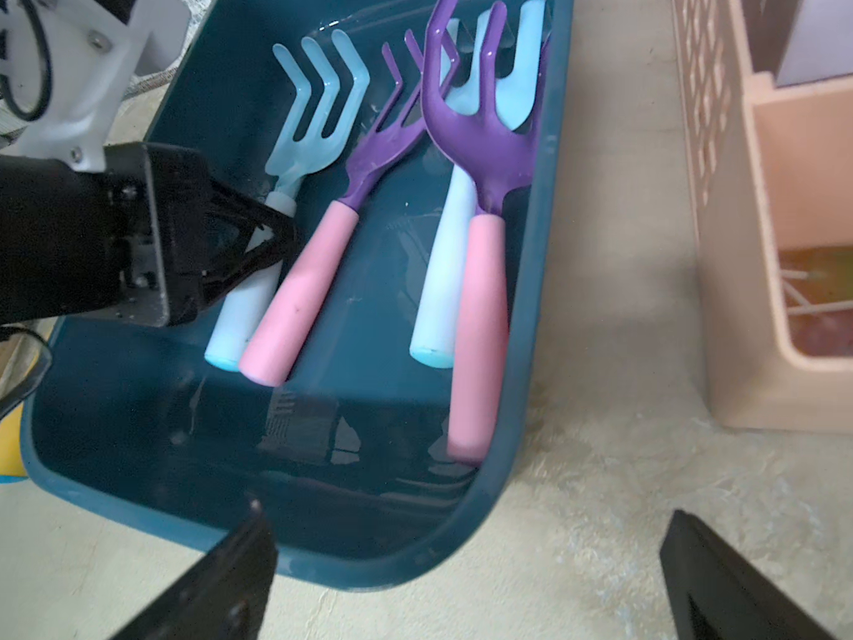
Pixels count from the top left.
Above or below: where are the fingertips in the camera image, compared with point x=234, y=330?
Below.
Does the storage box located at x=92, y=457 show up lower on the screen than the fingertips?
No.
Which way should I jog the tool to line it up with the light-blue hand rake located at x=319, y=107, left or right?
Left.
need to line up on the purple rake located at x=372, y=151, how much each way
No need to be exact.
7 cm to the left / 5 cm up.
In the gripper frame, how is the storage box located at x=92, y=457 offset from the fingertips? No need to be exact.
18 cm to the left / 6 cm down / 9 cm forward.
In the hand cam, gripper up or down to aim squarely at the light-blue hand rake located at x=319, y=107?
Up.
